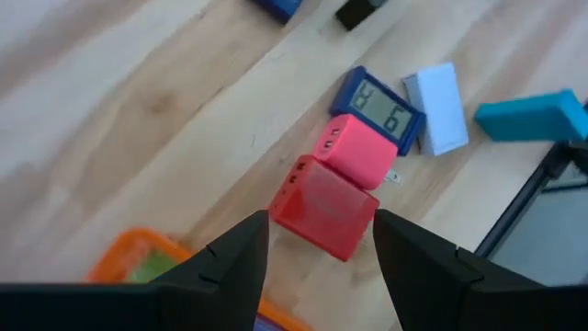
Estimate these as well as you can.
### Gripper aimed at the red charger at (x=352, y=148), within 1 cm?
no

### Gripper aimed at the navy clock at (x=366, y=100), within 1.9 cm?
no

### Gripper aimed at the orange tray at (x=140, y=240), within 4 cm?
no

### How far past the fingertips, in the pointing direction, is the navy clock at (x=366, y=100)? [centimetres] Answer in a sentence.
The remaining forward travel before the fingers are even with the navy clock at (x=366, y=100) is 10.1 cm.

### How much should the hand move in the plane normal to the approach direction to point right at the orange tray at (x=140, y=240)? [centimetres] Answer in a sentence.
The sideways and vertical offset from the gripper's axis to the orange tray at (x=140, y=240) is 9.7 cm to the left and 3.8 cm down.

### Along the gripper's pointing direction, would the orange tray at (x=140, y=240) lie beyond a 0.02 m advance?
yes

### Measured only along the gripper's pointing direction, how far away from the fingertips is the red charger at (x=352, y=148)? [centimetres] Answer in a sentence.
Along the gripper's pointing direction, the red charger at (x=352, y=148) lies ahead of the fingertips by 6.9 cm.

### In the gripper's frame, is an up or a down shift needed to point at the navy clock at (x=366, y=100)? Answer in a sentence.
To aim directly at the navy clock at (x=366, y=100), the end effector must shift, in its own frame, up.

